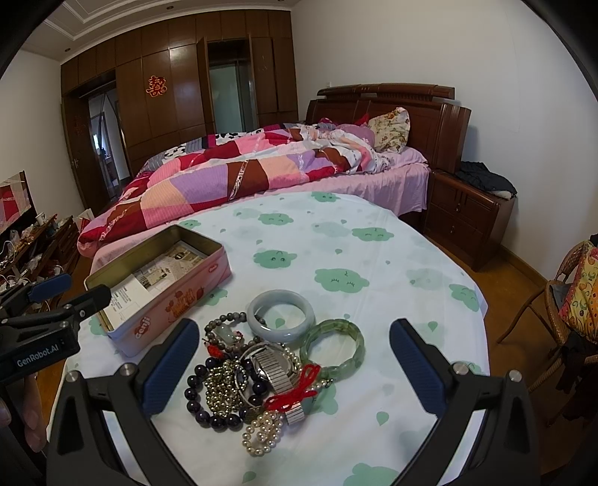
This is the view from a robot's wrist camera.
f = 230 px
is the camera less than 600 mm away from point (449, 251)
Nope

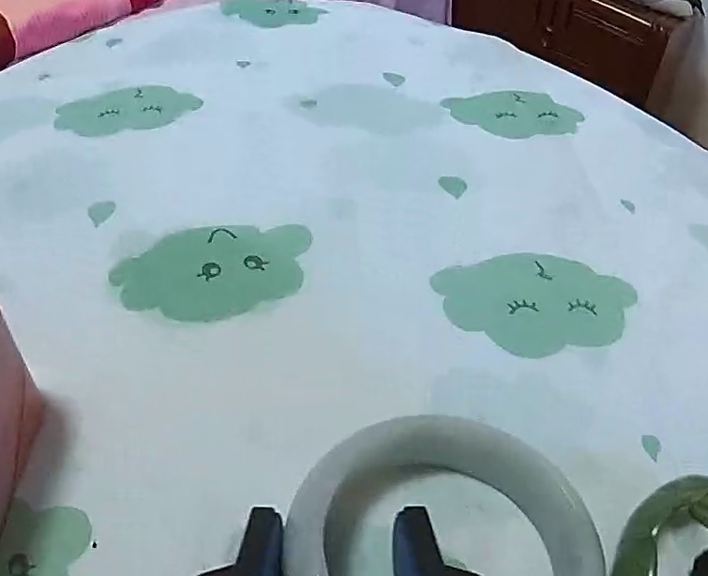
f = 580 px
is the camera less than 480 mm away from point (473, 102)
Yep

